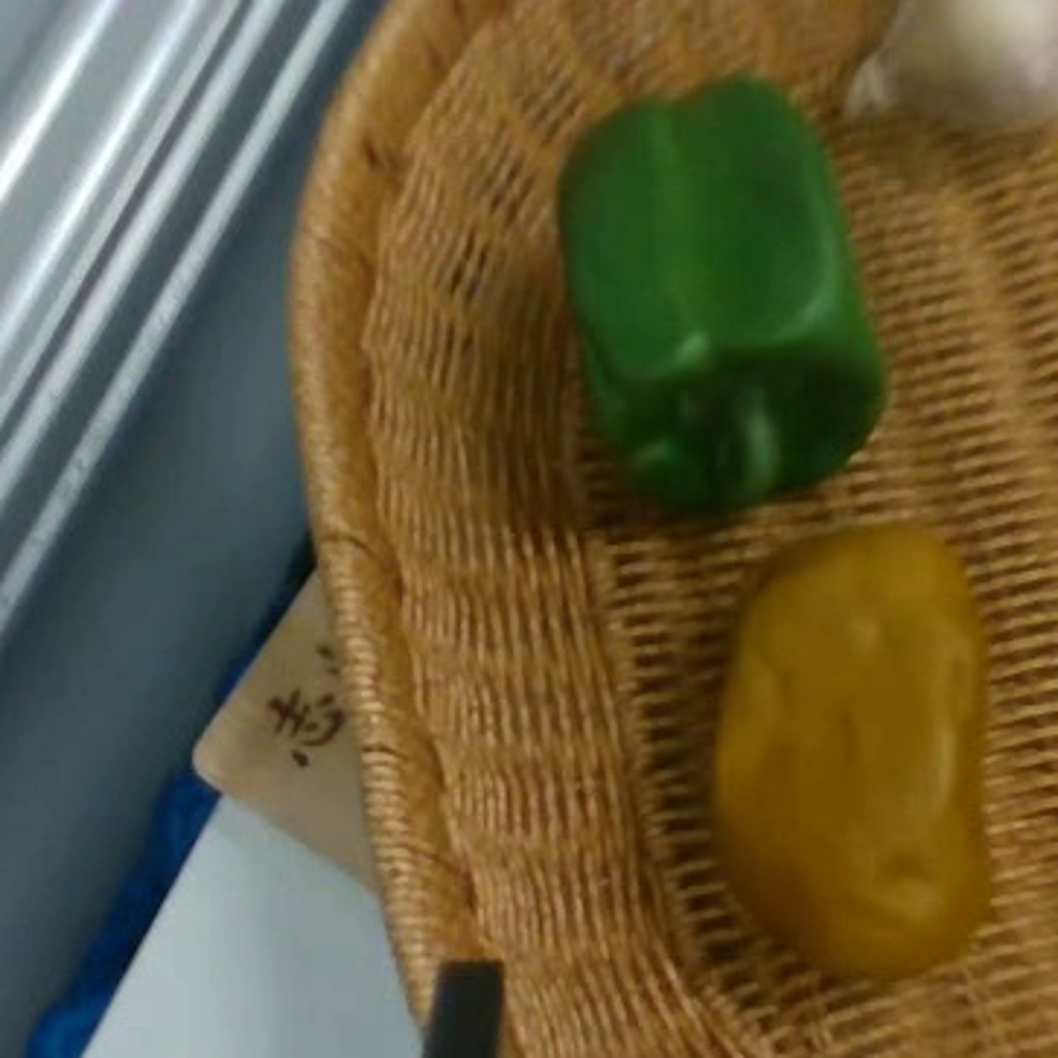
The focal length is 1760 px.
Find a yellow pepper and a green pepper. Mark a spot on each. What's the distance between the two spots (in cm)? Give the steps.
Yellow pepper: at (849, 721), depth ≈ 35.2 cm
Green pepper: at (733, 371), depth ≈ 37.2 cm
Difference in the image plane ≈ 7.7 cm
Depth difference = 37.2 - 35.2 = 2.0 cm
Distance = √(difference in the image plane² + depth difference²) = √(7.7² + 2.0²) = 8.0 cm
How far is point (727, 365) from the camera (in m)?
0.371
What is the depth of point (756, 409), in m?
0.385
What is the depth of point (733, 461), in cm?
39.5
